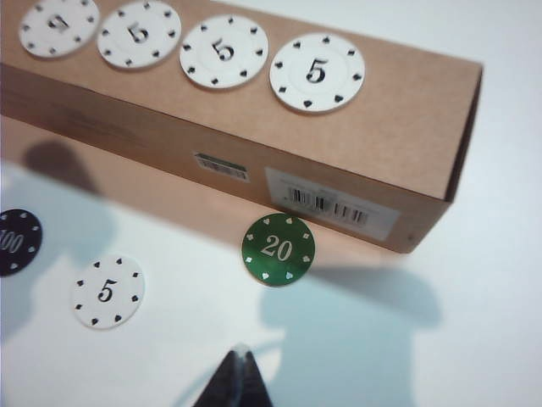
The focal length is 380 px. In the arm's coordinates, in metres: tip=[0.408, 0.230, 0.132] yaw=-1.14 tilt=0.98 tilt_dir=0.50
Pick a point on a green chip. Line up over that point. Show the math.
Green chip: pixel (277, 250)
Going straight down, the gripper lands at: (278, 364)
Offset right in the picture ≈ -0.001 m
Offset up in the picture ≈ 0.055 m
Picture right, in the arm's axes = (cos(yaw), sin(yaw)) = (cos(-1.14), sin(-1.14)) = (0.418, -0.909)
Picture up, in the arm's axes = (-sin(yaw), cos(yaw)) = (0.909, 0.418)
Move = offset right * picture right + offset up * picture up = -0.001 * (0.418, -0.909) + 0.055 * (0.909, 0.418) = (0.050, 0.024) m
Goal = tip + move = (0.408, 0.230) + (0.050, 0.024) = (0.458, 0.254) m
Distance to move = sqrt(0.050^2 + 0.024^2) = 0.055 m
Lined up to begin with (within 0.02 m)? 0.055 >= 0.02, so no
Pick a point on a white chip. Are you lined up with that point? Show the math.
White chip: pixel (317, 74)
Going straight down, the gripper lands at: (278, 364)
Offset right in the picture ≈ 0.021 m
Offset up in the picture ≈ 0.106 m
Picture right, in the arm's axes = (cos(yaw), sin(yaw)) = (cos(-1.14), sin(-1.14)) = (0.418, -0.909)
Picture up, in the arm's axes = (-sin(yaw), cos(yaw)) = (0.909, 0.418)
Move = offset right * picture right + offset up * picture up = 0.021 * (0.418, -0.909) + 0.106 * (0.909, 0.418) = (0.105, 0.025) m
Goal = tip + move = (0.408, 0.230) + (0.105, 0.025) = (0.513, 0.255) m
Distance to move = sqrt(0.105^2 + 0.025^2) = 0.108 m
Lined up (within 0.02 m)? 0.108 >= 0.02, so no
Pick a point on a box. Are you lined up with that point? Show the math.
Box: pixel (369, 170)
Going straight down, the gripper lands at: (278, 364)
Offset right in the picture ≈ 0.039 m
Offset up in the picture ≈ 0.064 m
Picture right, in the arm's axes = (cos(yaw), sin(yaw)) = (cos(-1.14), sin(-1.14)) = (0.418, -0.909)
Picture up, in the arm's axes = (-sin(yaw), cos(yaw)) = (0.909, 0.418)
Move = offset right * picture right + offset up * picture up = 0.039 * (0.418, -0.909) + 0.064 * (0.909, 0.418) = (0.074, -0.009) m
Goal = tip + move = (0.408, 0.230) + (0.074, -0.009) = (0.482, 0.221) m
Distance to move = sqrt(0.074^2 + (-0.009)^2) = 0.075 m
Lined up (within 0.02 m)? 0.075 >= 0.02, so no
